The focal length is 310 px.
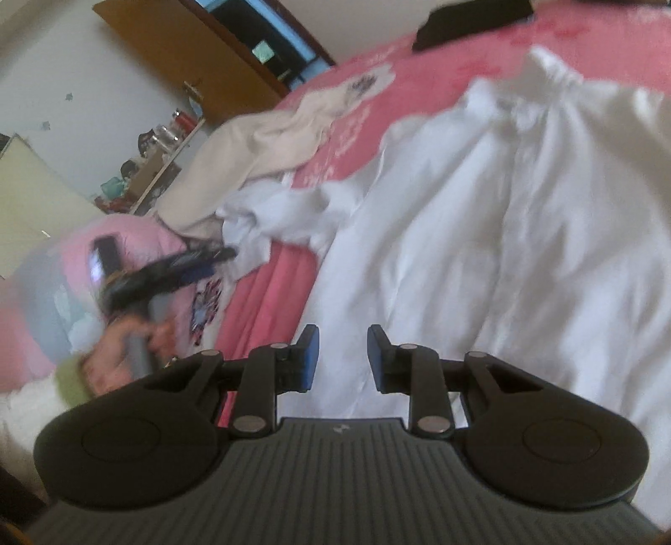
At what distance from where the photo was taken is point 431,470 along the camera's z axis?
45 millimetres

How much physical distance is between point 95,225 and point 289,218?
1.174ft

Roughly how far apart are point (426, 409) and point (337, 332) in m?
0.23

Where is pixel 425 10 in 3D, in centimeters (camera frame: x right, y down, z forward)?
(44.4, -134.6, 121.4)

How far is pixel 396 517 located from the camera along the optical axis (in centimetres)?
3.6

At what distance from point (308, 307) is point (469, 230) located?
0.18 meters

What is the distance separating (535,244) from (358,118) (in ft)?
1.45

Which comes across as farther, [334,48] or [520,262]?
[334,48]

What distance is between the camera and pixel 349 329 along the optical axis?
0.28m

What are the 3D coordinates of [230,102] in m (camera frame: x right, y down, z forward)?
(-0.815, -1.177, 1.975)

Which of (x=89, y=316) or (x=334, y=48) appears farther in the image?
(x=334, y=48)

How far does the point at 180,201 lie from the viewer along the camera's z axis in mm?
533

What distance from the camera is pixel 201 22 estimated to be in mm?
1653

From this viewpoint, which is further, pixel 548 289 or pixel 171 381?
pixel 548 289

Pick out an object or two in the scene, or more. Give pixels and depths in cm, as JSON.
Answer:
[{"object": "brown door", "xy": [188, 62], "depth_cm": 168.2}, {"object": "white garment", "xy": [482, 230], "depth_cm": 24.6}, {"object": "cluttered shelf", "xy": [168, 142], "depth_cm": 172.5}]

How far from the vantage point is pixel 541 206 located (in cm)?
21.3

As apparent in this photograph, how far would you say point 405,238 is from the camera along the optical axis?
29.3cm

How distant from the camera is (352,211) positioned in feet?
1.24
